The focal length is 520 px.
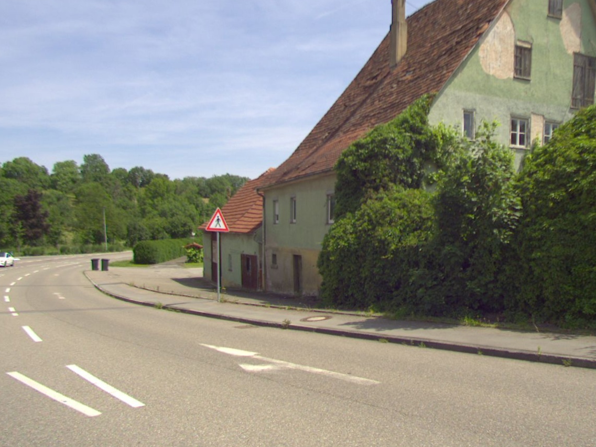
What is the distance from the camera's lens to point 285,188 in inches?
925

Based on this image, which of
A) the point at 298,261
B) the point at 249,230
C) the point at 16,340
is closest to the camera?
the point at 16,340

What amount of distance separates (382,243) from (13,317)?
10955 millimetres

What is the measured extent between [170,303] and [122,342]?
8.55 meters

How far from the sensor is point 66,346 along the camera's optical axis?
1019cm

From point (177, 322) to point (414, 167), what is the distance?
803 centimetres

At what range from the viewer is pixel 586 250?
29.0 ft

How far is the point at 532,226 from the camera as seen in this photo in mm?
9728

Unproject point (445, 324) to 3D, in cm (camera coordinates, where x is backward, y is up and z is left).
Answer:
(-1018, -196, -297)

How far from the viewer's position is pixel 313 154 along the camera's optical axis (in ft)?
76.2

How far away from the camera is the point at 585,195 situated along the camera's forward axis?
29.9 feet

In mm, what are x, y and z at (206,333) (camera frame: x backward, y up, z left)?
(-11811, -2368, 2000)

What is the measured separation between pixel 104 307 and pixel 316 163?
366 inches

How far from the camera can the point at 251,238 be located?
2736 centimetres

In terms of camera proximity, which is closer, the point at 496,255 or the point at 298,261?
the point at 496,255

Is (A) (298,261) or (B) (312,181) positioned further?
(A) (298,261)

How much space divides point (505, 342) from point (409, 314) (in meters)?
3.23

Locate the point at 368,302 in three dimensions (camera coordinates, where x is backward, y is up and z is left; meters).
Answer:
(-13.15, -1.94, -1.82)

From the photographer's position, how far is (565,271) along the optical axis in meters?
9.09

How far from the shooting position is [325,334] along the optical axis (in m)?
10.8

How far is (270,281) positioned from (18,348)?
52.5 ft

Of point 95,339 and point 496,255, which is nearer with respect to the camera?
point 496,255

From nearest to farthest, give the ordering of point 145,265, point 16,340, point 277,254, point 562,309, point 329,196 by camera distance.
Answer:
point 562,309
point 16,340
point 329,196
point 277,254
point 145,265
